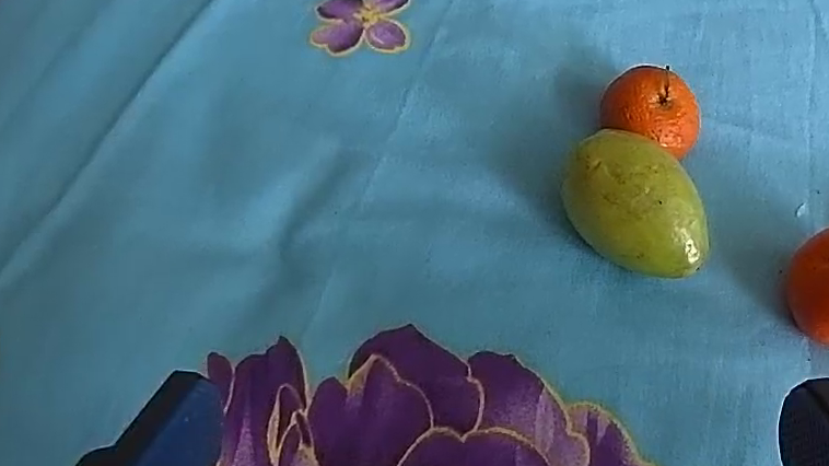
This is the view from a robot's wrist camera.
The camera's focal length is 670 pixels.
In photo terms, if a rope tied to the green fruit at (633,202) is pulled rightwards, does the green fruit at (633,202) move toward the centre or away from the centre? -> away from the centre
Which side edge of the image, left or right, would the green fruit at (633,202) reach first if pushed sideways along the shortest route out? -> right
